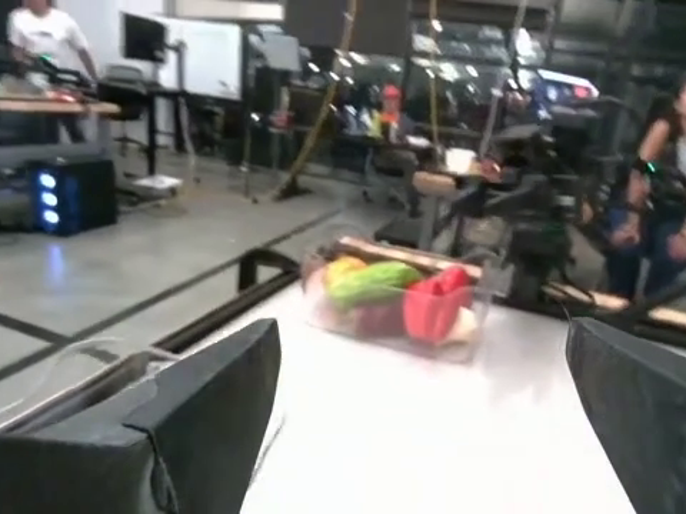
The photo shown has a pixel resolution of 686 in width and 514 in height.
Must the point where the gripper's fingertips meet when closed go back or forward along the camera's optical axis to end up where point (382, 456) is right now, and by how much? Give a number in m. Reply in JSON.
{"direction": "forward", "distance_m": 0.302}

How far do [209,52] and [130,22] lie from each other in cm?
126.6

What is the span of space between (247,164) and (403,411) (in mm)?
4817

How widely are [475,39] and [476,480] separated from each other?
4401 mm

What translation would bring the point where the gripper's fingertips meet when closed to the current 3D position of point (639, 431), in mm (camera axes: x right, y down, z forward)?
(33, 11, -31)

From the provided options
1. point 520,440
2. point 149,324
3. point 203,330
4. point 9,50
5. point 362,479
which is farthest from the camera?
point 9,50

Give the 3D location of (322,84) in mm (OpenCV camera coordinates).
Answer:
(-179, -1565, 4251)

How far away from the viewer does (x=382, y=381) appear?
519 mm

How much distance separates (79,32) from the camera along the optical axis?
360.3cm

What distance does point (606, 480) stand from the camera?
1.295 feet

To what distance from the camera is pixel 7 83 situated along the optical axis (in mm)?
3135

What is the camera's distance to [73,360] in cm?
189.2

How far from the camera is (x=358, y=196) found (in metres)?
5.054

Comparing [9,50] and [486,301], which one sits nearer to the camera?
[486,301]

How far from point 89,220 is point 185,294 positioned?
1.243m

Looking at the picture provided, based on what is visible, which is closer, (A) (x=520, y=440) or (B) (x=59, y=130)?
(A) (x=520, y=440)

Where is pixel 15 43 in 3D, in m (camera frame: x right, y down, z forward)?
(-2.409, -1.577, 3.622)

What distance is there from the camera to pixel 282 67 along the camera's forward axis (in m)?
4.558

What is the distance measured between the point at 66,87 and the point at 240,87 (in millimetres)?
1734

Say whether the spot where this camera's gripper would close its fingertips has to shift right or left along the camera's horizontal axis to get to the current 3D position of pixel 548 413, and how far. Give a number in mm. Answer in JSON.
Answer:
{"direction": "right", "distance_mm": 204}

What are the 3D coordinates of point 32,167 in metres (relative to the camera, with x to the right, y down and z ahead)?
(-1.949, -0.562, 3.072)

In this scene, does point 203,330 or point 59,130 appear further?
point 59,130

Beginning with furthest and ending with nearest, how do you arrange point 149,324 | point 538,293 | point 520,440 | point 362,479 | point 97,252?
point 97,252, point 149,324, point 538,293, point 520,440, point 362,479

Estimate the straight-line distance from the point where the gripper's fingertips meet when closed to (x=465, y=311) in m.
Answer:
0.493

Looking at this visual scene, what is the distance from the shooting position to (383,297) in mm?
575

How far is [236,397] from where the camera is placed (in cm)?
8.4

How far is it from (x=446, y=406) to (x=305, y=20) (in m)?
4.379
